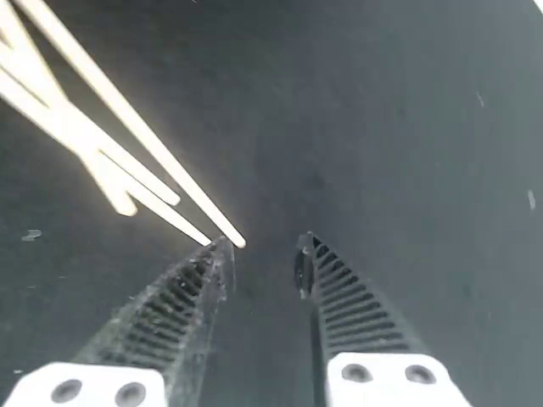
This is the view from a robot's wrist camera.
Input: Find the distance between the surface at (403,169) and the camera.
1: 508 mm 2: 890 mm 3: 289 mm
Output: 3
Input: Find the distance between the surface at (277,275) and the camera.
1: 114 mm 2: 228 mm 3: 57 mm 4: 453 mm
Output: 2
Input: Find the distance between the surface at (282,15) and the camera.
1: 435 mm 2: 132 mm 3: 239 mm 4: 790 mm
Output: 3
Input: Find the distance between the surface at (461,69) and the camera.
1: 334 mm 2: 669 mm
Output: 1
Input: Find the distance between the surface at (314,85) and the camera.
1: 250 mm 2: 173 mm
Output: 1
